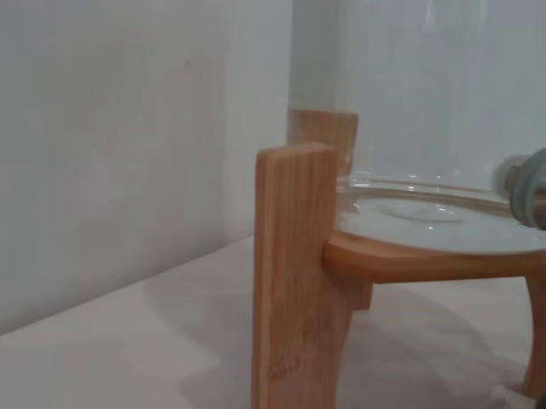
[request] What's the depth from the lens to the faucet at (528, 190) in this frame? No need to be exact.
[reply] 0.20 meters
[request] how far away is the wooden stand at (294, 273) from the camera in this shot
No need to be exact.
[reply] 0.21 meters
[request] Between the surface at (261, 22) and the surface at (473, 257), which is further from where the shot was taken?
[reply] the surface at (261, 22)
